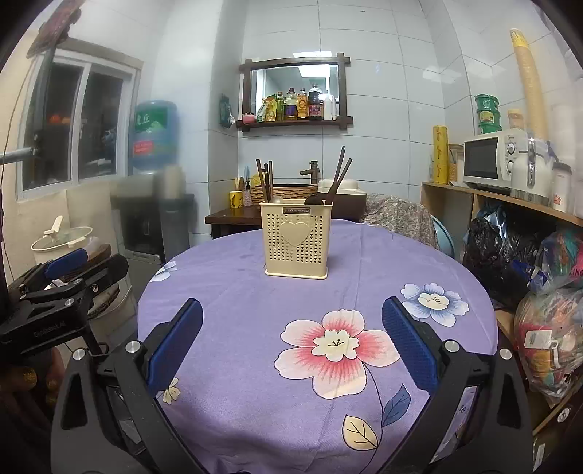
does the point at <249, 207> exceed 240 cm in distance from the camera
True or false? false
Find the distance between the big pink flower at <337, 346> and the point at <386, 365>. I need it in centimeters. 7.1 cm
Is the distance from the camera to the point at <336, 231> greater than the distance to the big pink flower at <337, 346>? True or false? true
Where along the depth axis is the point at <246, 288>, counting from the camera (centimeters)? 41.8 cm
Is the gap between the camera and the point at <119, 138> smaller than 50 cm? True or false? false
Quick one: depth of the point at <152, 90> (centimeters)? 104.6 cm
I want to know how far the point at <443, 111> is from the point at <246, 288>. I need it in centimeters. 166.8 cm
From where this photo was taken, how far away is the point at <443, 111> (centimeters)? 113.2 cm
